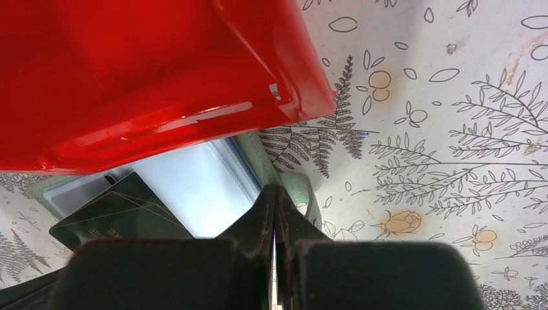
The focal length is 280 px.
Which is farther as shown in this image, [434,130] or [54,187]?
[54,187]

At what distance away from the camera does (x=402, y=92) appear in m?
0.117

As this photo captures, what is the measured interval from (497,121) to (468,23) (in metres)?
0.044

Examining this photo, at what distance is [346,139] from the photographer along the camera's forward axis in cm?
13.3

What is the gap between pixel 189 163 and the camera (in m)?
0.148

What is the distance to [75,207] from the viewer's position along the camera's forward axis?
16.8 centimetres

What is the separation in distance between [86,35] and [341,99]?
11.7 centimetres

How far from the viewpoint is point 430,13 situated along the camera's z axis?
100 mm

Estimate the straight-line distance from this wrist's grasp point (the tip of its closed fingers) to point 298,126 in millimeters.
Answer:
39

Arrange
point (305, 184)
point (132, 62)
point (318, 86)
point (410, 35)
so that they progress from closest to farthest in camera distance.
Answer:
point (318, 86), point (410, 35), point (132, 62), point (305, 184)

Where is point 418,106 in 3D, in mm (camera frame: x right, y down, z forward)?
(61, -22, 119)

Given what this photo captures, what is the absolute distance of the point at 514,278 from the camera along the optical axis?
164mm

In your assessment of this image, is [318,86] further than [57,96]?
No

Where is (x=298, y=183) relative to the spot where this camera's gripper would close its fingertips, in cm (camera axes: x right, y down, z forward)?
(1.3, -0.5, 0.1)

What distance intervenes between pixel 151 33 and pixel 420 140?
0.128m

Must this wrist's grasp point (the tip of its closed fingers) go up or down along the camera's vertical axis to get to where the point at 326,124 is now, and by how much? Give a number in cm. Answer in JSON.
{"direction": "up", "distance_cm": 3.4}

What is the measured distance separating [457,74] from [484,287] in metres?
0.142

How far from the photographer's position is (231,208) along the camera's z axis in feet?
0.528

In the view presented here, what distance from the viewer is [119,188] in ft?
0.523

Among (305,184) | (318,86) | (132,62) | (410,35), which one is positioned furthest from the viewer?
(305,184)

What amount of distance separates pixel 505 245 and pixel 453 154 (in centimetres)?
7.0

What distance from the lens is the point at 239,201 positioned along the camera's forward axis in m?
0.157

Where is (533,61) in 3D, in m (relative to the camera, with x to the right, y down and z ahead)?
(0.096, -0.036, 0.103)

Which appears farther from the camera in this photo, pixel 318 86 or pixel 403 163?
pixel 403 163

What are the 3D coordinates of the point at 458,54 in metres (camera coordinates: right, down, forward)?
(0.069, -0.040, 0.106)

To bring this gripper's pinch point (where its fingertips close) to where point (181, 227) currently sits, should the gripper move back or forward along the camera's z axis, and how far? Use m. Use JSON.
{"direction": "forward", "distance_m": 0.028}

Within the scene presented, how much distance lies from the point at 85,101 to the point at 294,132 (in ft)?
0.317
